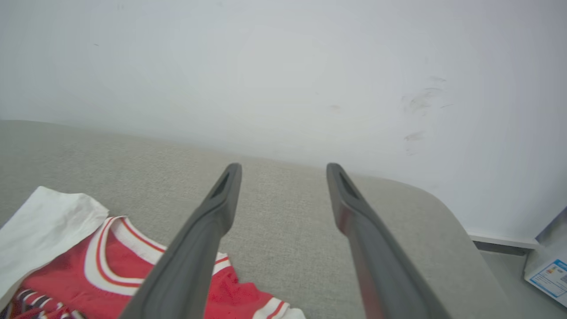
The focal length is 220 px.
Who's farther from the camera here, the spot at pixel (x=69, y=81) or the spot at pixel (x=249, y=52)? The spot at pixel (x=69, y=81)
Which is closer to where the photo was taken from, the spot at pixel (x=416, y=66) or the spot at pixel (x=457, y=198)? The spot at pixel (x=416, y=66)
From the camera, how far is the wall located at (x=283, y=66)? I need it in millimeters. Roughly 509 millimeters
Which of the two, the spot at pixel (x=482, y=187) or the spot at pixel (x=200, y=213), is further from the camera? The spot at pixel (x=482, y=187)
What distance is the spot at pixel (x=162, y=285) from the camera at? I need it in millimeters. Roughly 55 millimeters
